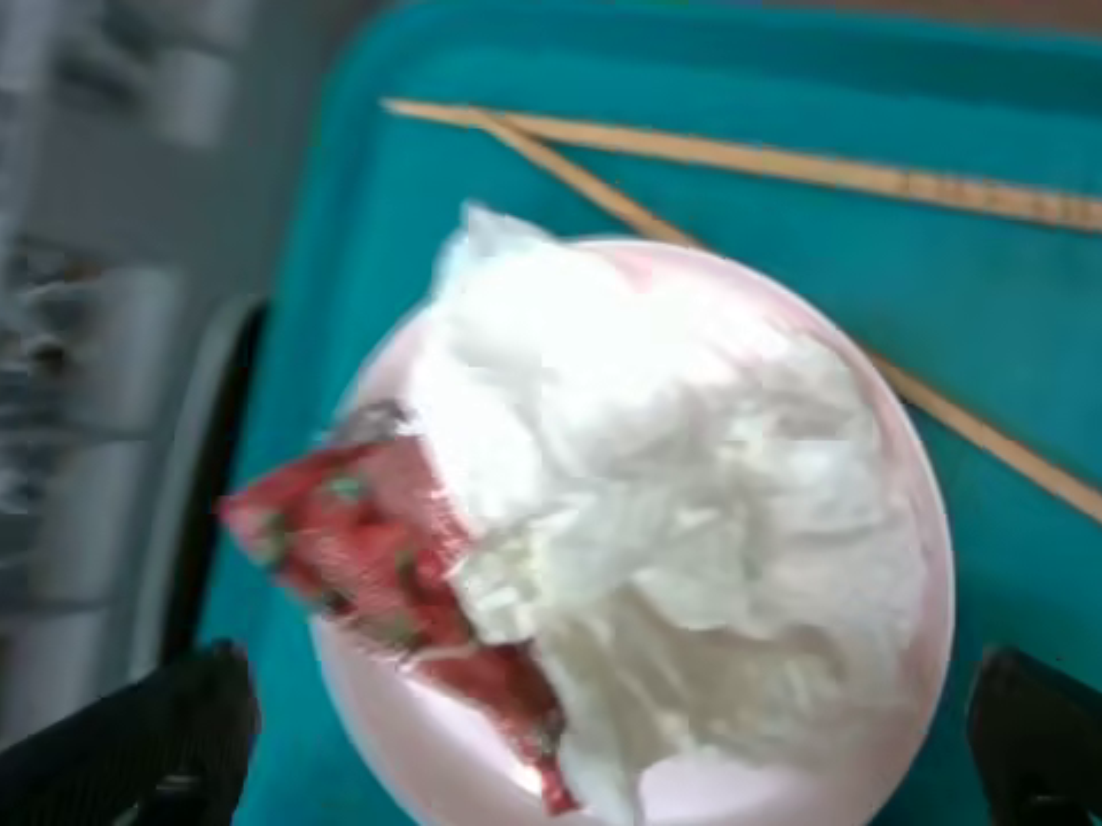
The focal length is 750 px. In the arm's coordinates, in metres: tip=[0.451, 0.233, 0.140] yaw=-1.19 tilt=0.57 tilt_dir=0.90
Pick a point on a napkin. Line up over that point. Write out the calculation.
Napkin: pixel (662, 485)
Going straight down, the gripper lands at: (730, 567)
Offset right in the picture ≈ -0.018 m
Offset up in the picture ≈ 0.021 m
Picture right, in the arm's axes = (cos(yaw), sin(yaw)) = (cos(-1.19), sin(-1.19)) = (0.372, -0.928)
Picture up, in the arm's axes = (-sin(yaw), cos(yaw)) = (0.928, 0.372)
Move = offset right × picture right + offset up × picture up = -0.018 × (0.372, -0.928) + 0.021 × (0.928, 0.372) = (0.013, 0.025) m
Goal = tip + move = (0.451, 0.233) + (0.013, 0.025) = (0.464, 0.258) m
Distance to move = √(0.013² + 0.025²) = 0.028 m
Lined up already (within 0.02 m)? 0.028 ≥ 0.02, so no
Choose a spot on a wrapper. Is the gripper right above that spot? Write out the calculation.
Wrapper: pixel (375, 563)
Going straight down, the gripper lands at: (730, 567)
Offset right in the picture ≈ -0.100 m
Offset up in the picture ≈ -0.003 m
Picture right, in the arm's axes = (cos(yaw), sin(yaw)) = (cos(-1.19), sin(-1.19)) = (0.372, -0.928)
Picture up, in the arm's axes = (-sin(yaw), cos(yaw)) = (0.928, 0.372)
Move = offset right × picture right + offset up × picture up = -0.100 × (0.372, -0.928) + (-0.003) × (0.928, 0.372) = (-0.040, 0.092) m
Goal = tip + move = (0.451, 0.233) + (-0.040, 0.092) = (0.411, 0.325) m
Distance to move = √((-0.040)² + 0.092²) = 0.100 m
Lined up (within 0.02 m)? 0.100 ≥ 0.02, so no
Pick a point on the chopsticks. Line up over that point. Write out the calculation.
Chopsticks: pixel (846, 170)
Going straight down, the gripper lands at: (730, 567)
Offset right in the picture ≈ 0.030 m
Offset up in the picture ≈ 0.108 m
Picture right, in the arm's axes = (cos(yaw), sin(yaw)) = (cos(-1.19), sin(-1.19)) = (0.372, -0.928)
Picture up, in the arm's axes = (-sin(yaw), cos(yaw)) = (0.928, 0.372)
Move = offset right × picture right + offset up × picture up = 0.030 × (0.372, -0.928) + 0.108 × (0.928, 0.372) = (0.111, 0.012) m
Goal = tip + move = (0.451, 0.233) + (0.111, 0.012) = (0.562, 0.245) m
Distance to move = √(0.111² + 0.012²) = 0.112 m
Lined up already (within 0.02 m)? 0.112 ≥ 0.02, so no
